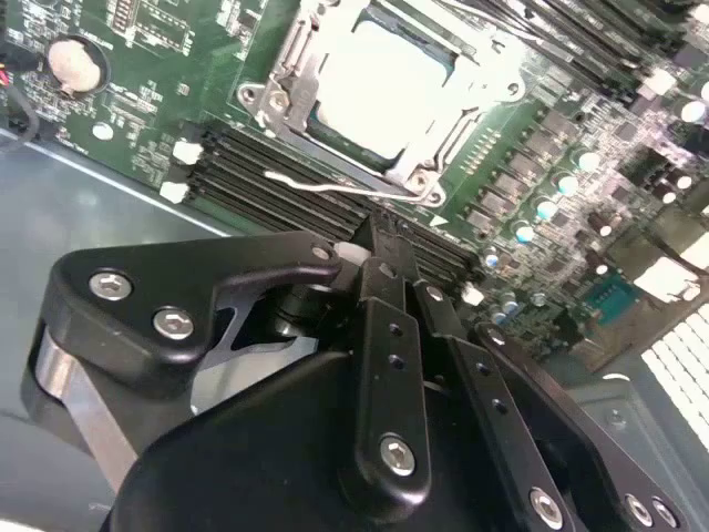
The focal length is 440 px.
Looking at this photo, what's the depth of the spot at pixel (392, 345)?
Approximately 8.6 centimeters.
Give the depth of the spot at pixel (413, 470) relative to the camera.
Approximately 6.2 centimeters.
How far does the camera sit from the spot at pixel (345, 170)?
Approximately 20.2 centimeters.
Depth to the spot at pixel (675, 293), please.
Approximately 18.7 centimeters.
What is the distance between the camera and the spot at pixel (573, 23)?
Approximately 16.5 centimeters.
How far from the camera would you say the spot at pixel (79, 58) is?
Approximately 18.1 centimeters.
How much distance separates the camera from the spot at pixel (694, 327)?
Approximately 17.5 centimeters.
